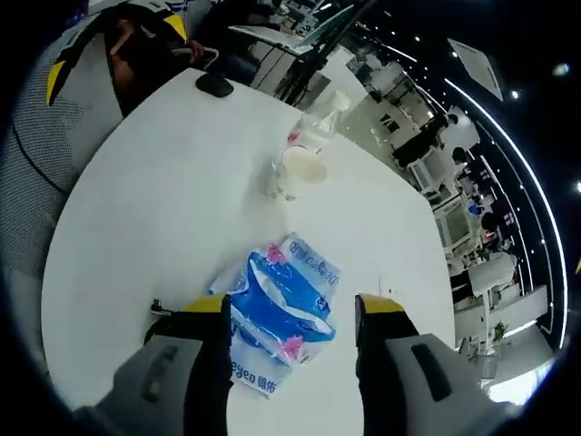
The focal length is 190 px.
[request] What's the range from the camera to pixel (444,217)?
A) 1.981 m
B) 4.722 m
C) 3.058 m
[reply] A) 1.981 m
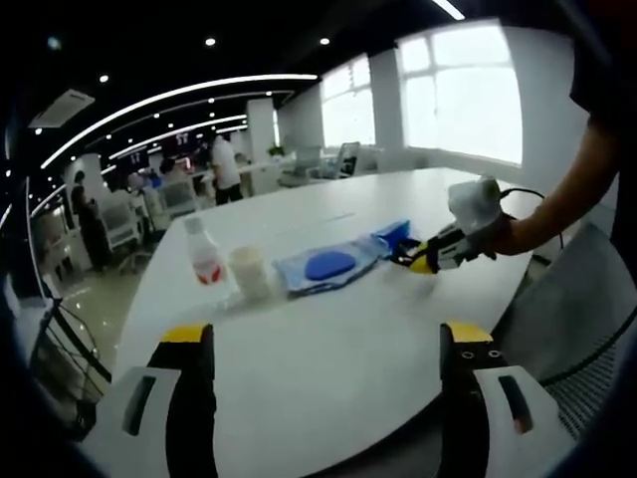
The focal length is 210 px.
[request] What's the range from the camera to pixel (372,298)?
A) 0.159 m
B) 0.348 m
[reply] B) 0.348 m
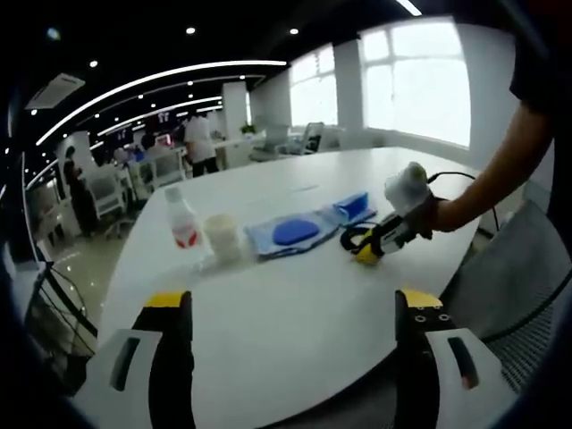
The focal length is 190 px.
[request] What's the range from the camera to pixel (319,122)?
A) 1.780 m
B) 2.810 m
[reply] B) 2.810 m
